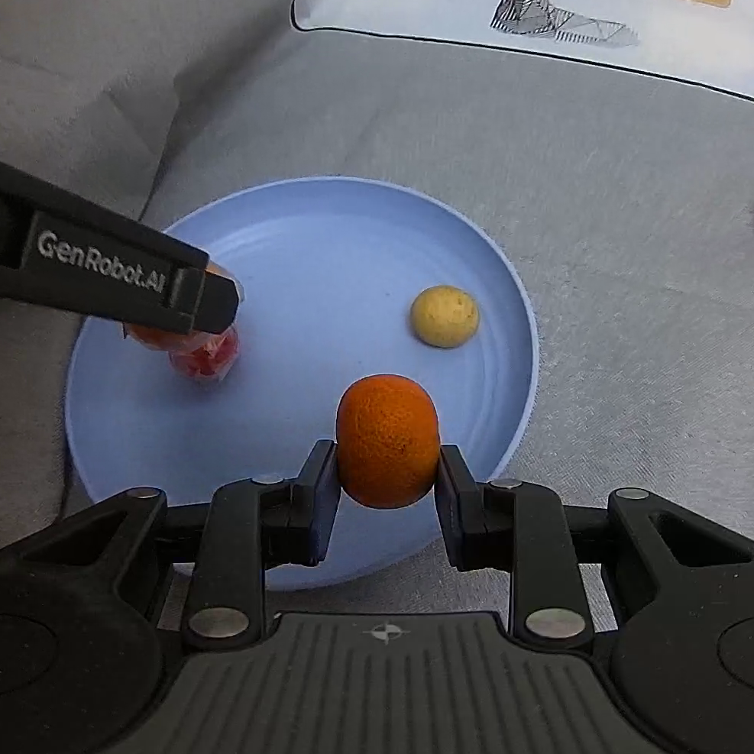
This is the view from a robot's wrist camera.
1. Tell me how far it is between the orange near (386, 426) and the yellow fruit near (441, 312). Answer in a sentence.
Going straight from the orange near (386, 426) to the yellow fruit near (441, 312) covers 11.1 cm.
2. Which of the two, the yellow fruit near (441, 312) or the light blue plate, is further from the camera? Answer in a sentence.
As for the yellow fruit near (441, 312) and the light blue plate, the farther away is the light blue plate.
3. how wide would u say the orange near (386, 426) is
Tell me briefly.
Width-wise, the orange near (386, 426) comes in at 2.4 cm.
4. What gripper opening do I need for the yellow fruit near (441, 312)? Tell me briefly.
The yellow fruit near (441, 312) has a width of 2.9 cm.
